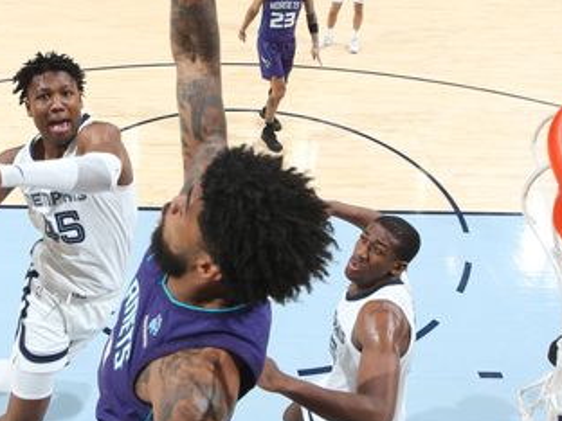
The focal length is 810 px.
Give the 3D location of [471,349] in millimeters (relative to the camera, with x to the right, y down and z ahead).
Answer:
(1055, 791, 4762)

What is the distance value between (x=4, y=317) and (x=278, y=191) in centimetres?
331

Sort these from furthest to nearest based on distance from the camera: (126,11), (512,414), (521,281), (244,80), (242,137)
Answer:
(126,11) → (244,80) → (242,137) → (521,281) → (512,414)

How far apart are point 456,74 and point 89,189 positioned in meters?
6.48

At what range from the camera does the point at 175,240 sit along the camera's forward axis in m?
1.84

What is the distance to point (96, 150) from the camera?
2992 mm

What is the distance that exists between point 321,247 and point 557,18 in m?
9.57

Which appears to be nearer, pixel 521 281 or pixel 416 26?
pixel 521 281

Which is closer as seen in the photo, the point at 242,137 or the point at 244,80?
the point at 242,137

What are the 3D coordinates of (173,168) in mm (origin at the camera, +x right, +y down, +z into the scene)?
(-858, -334, 6375)

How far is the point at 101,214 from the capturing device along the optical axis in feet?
10.5

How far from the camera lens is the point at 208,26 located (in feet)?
8.87

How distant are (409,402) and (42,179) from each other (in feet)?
8.36

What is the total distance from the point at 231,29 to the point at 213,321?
8175mm

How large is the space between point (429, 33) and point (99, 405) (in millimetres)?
8333

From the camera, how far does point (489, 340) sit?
485 centimetres

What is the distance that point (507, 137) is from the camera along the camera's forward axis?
7.34m

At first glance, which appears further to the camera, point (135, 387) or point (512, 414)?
point (512, 414)

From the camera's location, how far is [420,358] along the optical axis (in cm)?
466

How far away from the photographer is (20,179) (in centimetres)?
245

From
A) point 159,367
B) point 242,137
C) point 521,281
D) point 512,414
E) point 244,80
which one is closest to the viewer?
point 159,367

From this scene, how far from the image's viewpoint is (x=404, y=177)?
6.51 meters

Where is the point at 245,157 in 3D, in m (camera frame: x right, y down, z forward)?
(-0.09, -0.13, 1.97)
